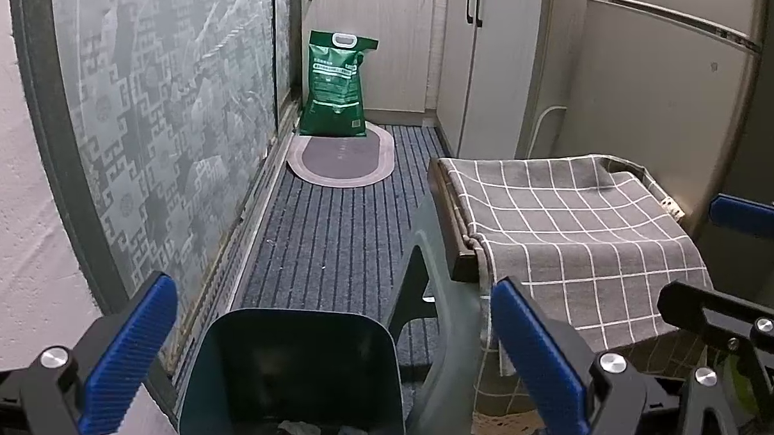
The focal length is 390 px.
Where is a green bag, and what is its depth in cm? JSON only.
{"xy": [332, 110], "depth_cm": 151.8}
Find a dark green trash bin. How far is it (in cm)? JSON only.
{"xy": [268, 367], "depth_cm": 48.5}
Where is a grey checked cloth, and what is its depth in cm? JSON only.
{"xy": [584, 211], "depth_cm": 36.1}
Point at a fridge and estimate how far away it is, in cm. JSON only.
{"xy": [659, 49], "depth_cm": 37.6}
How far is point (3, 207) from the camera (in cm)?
17.9
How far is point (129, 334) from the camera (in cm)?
7.9
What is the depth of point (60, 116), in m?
0.27
